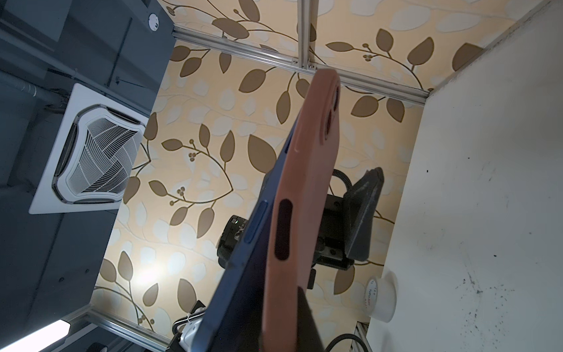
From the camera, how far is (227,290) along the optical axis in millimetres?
76

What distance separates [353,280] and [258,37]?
0.831 meters

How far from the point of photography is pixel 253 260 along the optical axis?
84 millimetres

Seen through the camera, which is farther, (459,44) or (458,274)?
(459,44)

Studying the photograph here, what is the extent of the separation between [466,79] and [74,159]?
234.5 centimetres

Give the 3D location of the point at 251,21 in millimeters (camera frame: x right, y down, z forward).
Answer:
(-95, -453, 692)

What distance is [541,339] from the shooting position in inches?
9.54

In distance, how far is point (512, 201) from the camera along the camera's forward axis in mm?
323

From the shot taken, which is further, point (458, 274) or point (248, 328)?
point (458, 274)

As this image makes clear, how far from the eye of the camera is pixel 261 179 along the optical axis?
80.3cm

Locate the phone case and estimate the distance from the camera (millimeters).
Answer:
(300,158), 89 millimeters

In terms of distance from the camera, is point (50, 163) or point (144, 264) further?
point (50, 163)

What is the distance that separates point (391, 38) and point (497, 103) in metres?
0.293

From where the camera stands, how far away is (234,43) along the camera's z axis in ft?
2.719

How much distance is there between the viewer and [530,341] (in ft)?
0.827

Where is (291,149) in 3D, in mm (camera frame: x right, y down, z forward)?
(4, -10, 91)

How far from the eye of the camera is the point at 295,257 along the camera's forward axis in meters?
0.074

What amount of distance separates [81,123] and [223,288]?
2238mm
